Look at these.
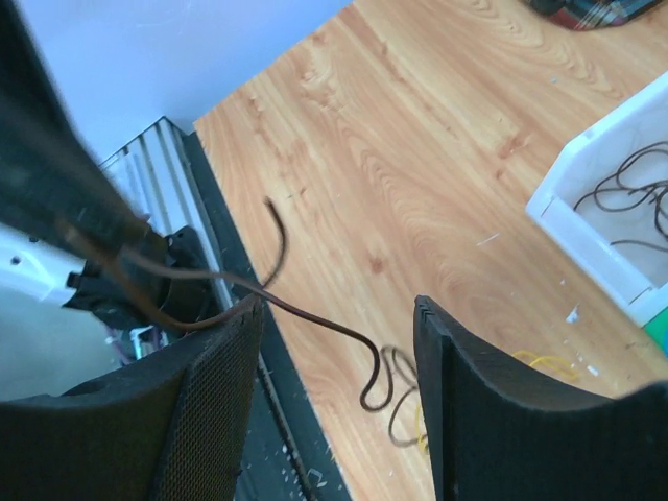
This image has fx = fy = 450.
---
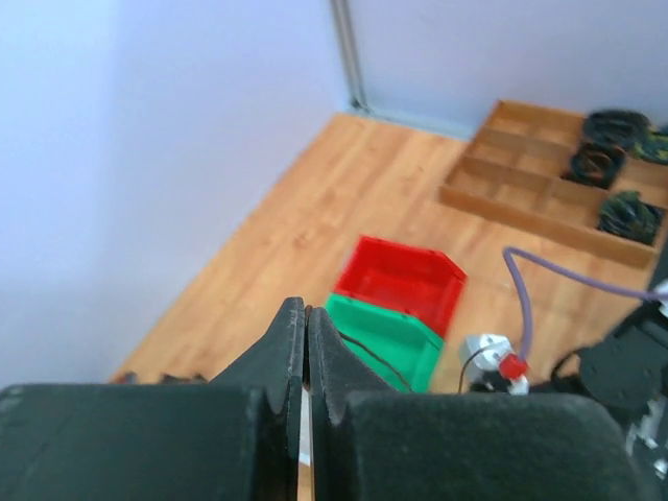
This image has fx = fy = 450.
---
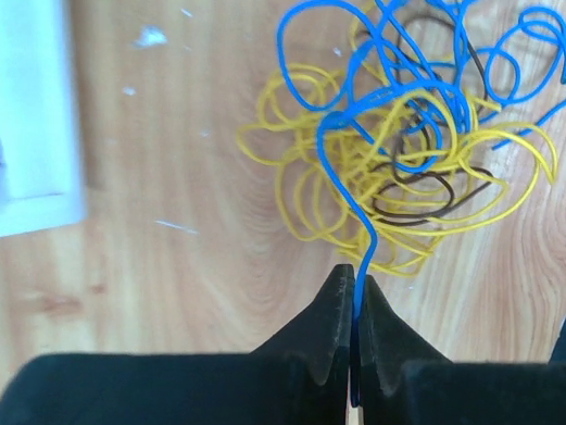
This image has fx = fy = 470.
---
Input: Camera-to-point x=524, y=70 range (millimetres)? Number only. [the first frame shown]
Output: 438
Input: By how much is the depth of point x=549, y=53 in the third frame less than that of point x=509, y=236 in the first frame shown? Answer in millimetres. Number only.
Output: 195
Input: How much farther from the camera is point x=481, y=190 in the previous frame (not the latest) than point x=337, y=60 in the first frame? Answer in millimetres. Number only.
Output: 307
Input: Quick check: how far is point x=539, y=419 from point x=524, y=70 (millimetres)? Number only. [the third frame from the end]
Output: 470
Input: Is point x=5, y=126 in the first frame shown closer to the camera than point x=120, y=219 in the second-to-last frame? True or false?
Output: True.
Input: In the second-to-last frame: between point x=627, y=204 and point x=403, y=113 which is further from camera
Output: point x=403, y=113
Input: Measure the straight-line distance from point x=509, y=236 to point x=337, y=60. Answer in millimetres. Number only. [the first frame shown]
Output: 319
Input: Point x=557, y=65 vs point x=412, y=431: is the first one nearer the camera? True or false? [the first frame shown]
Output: False.
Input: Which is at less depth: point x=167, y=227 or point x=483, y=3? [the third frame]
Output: point x=483, y=3
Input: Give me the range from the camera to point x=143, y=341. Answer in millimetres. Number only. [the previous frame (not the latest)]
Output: 833
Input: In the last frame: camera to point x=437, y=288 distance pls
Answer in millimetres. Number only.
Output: 238
